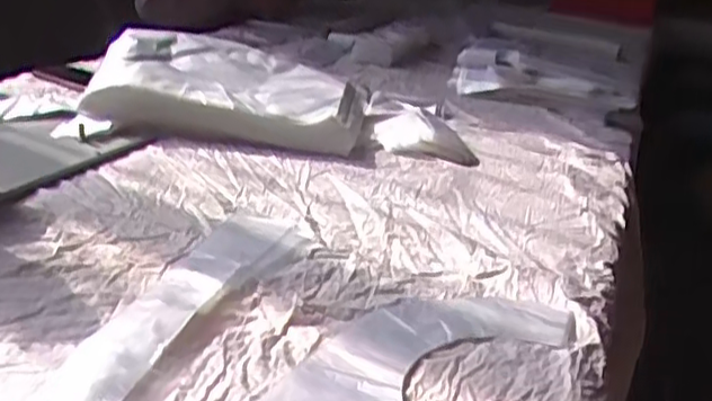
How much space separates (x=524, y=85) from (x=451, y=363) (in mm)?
887

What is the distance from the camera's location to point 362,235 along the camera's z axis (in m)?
0.782

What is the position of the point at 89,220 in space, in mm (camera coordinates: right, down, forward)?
(-270, 20, 761)

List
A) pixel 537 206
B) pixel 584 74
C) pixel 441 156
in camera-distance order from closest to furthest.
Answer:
pixel 537 206, pixel 441 156, pixel 584 74

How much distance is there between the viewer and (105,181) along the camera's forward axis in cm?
85.1

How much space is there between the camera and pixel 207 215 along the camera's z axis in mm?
797

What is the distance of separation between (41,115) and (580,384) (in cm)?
80.5

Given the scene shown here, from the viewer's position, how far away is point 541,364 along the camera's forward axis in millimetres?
601

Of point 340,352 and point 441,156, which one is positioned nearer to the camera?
point 340,352

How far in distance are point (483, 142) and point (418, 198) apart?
0.280 metres

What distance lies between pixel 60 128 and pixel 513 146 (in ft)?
2.091

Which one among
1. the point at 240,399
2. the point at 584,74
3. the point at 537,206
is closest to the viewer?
the point at 240,399

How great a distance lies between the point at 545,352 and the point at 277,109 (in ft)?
1.837

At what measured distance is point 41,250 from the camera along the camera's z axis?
693 mm

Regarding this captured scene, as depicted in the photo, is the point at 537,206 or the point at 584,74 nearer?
the point at 537,206

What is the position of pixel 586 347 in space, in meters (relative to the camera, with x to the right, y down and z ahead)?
(0.192, 0.123, 0.627)

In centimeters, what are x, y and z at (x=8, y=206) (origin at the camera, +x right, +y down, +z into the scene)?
(-35.9, 0.6, 77.3)

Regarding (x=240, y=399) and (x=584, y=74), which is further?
(x=584, y=74)

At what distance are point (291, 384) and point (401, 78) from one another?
0.937 m

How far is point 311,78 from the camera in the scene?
112.2cm

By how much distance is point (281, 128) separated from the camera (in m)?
0.980

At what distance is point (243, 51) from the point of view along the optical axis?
46.01 inches

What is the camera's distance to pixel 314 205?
33.41 inches
